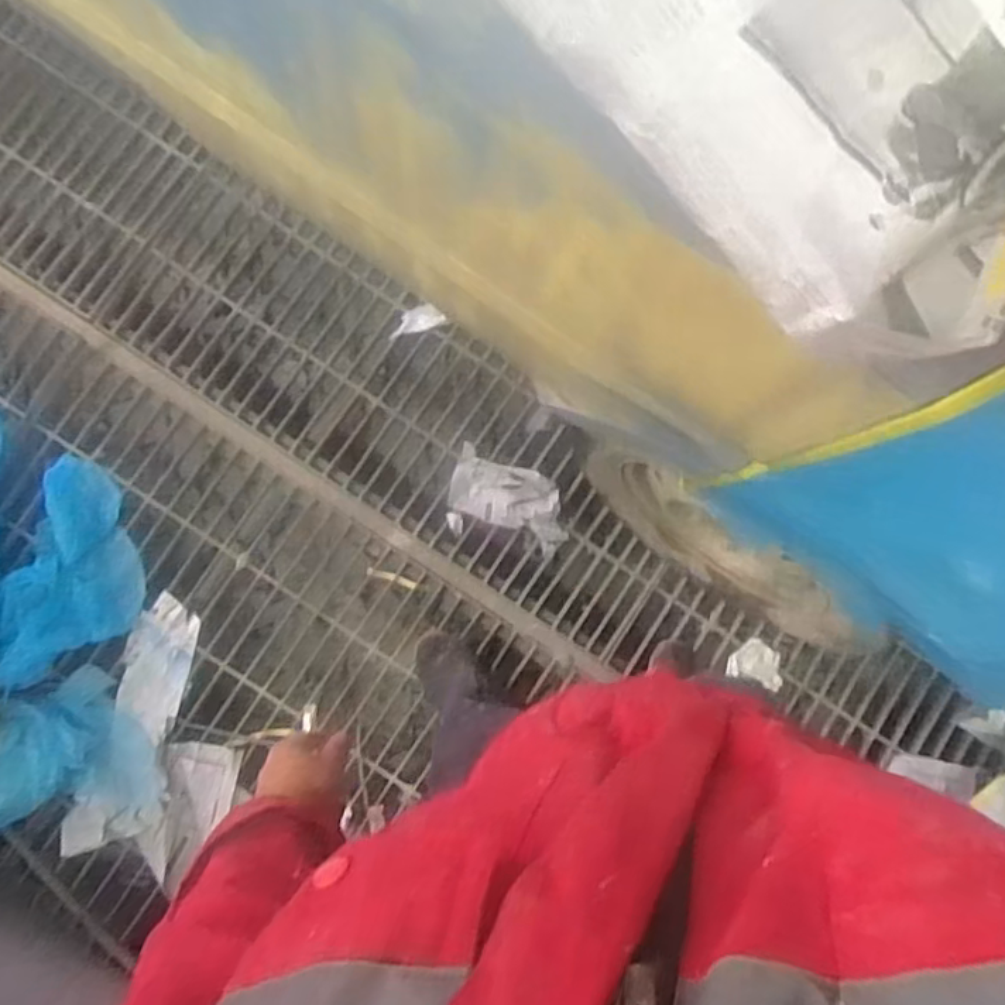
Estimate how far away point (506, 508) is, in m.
1.52
